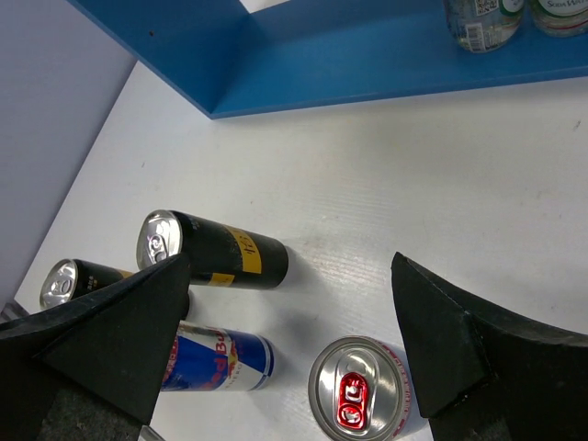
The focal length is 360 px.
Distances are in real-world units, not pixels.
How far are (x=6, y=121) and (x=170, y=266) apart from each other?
0.72 m

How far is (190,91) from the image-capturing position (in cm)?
51.2

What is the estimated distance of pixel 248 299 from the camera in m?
0.40

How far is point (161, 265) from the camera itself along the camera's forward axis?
12.7 centimetres

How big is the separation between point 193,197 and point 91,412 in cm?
44.8

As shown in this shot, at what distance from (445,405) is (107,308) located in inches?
3.51

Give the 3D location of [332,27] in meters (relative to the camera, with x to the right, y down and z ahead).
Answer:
(0.041, -0.256, 0.478)

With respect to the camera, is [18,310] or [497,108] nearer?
[497,108]

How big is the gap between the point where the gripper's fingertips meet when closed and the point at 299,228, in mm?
249

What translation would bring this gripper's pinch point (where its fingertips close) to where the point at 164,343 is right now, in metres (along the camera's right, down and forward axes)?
(-0.042, 0.025, -0.025)

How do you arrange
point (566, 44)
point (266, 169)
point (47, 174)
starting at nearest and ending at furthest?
point (566, 44) → point (266, 169) → point (47, 174)

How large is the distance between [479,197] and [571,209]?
0.07 meters

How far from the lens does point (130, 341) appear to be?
100 millimetres

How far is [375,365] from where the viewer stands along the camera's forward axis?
177 mm

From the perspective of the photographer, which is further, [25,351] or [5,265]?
[5,265]

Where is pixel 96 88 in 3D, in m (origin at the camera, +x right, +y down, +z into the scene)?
(-0.431, -0.272, 0.749)

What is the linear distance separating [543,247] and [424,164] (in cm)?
12.4

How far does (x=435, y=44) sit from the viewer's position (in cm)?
38.1

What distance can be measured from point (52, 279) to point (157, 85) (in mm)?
481

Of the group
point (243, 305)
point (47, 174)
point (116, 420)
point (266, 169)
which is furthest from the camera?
point (47, 174)

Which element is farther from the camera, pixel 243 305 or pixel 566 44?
pixel 243 305

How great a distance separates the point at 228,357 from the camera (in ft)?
0.98

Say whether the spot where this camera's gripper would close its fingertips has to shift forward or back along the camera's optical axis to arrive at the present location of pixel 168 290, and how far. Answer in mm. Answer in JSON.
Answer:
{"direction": "back", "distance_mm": 21}

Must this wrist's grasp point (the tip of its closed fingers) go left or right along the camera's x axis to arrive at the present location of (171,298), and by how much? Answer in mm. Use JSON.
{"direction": "left", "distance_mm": 42}

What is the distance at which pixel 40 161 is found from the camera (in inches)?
27.16

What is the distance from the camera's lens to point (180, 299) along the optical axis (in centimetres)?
14.0

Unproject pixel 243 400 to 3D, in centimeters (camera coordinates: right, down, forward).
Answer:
(-5.8, 18.1, 35.6)
